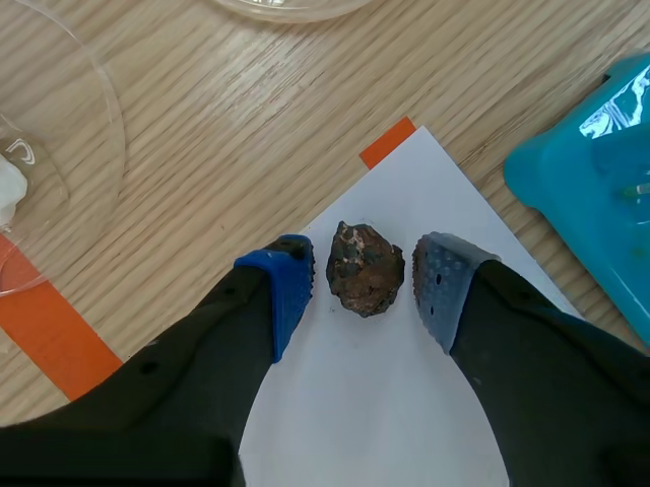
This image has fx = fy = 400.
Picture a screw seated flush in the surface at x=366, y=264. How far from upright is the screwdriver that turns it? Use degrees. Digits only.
12
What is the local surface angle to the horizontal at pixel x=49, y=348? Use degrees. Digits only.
0
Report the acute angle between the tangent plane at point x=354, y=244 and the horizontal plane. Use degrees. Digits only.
30
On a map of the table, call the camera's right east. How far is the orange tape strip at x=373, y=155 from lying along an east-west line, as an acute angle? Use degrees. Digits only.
41
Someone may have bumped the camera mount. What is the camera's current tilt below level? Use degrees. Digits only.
89
